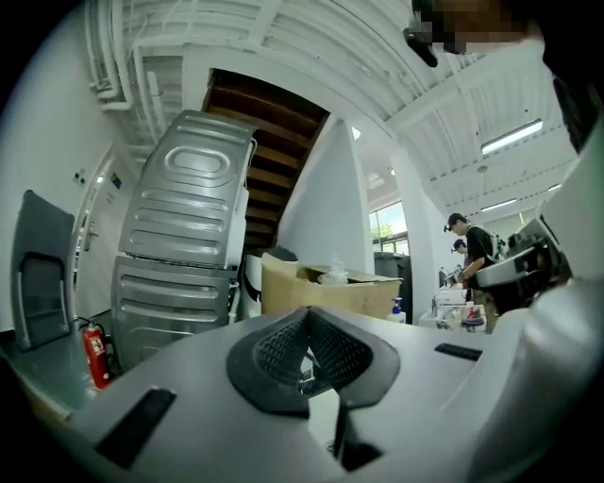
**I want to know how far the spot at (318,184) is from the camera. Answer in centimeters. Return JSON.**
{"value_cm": 162.1}

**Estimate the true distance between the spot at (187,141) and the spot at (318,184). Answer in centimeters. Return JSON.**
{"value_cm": 135.3}

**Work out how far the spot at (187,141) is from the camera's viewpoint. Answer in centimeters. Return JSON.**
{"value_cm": 52.1}

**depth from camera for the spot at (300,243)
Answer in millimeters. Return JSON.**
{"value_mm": 1789}

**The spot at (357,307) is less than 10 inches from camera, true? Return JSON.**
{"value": false}

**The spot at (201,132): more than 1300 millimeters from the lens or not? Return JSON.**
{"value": false}

